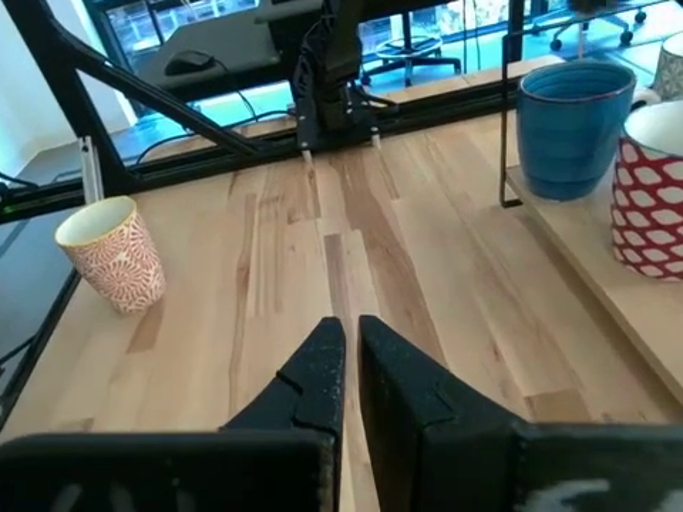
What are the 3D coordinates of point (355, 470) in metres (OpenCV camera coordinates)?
(0.009, 0.150, 0.324)

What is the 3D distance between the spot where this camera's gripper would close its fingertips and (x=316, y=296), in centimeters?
36.0

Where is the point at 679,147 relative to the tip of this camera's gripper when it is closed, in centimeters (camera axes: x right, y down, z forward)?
(22.7, -9.3, 22.0)

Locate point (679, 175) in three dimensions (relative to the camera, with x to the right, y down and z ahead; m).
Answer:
(0.202, -0.048, 0.291)

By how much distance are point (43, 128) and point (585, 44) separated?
3857 millimetres

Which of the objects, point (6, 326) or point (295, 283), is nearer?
point (295, 283)

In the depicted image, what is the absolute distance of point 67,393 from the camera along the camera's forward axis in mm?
420

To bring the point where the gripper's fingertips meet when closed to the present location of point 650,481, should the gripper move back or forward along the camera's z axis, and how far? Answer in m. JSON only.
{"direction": "back", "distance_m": 0.072}

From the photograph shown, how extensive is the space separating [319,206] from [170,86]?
1.944 feet

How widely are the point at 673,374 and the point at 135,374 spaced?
0.42 m

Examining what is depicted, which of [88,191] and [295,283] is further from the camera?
[88,191]

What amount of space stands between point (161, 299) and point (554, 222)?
406mm

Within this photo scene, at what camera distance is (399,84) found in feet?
10.59

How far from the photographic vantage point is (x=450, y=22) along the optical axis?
3474mm

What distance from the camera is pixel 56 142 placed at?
3.45m

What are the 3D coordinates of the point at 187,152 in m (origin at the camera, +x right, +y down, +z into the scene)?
(-0.258, -0.172, 0.753)

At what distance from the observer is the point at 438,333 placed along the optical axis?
15.99 inches

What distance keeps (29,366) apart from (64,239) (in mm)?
138

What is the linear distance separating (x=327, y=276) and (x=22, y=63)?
12.154 feet

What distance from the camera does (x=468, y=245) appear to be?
488mm

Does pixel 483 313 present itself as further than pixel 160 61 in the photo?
No

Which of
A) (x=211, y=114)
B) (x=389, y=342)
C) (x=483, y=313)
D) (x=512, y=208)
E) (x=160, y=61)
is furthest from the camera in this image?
(x=160, y=61)

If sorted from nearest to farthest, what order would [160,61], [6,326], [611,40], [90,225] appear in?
[90,225], [160,61], [6,326], [611,40]

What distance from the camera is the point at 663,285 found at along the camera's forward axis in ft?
1.14

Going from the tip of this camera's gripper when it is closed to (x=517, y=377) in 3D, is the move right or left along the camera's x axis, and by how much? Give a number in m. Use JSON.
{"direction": "right", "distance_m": 0.130}

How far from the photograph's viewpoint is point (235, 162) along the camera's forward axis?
0.72m

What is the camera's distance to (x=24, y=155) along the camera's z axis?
334.8 centimetres
